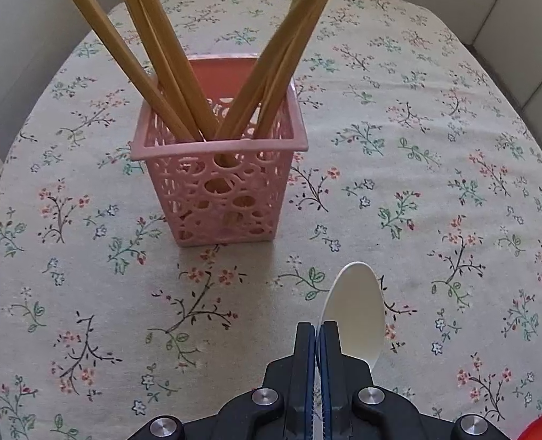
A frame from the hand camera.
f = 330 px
the spot at pixel x=162, y=372 depth (from camera): 0.179 m
the spot at pixel x=97, y=325 depth (from camera): 0.188 m
the spot at pixel x=379, y=120 depth (from camera): 0.311 m
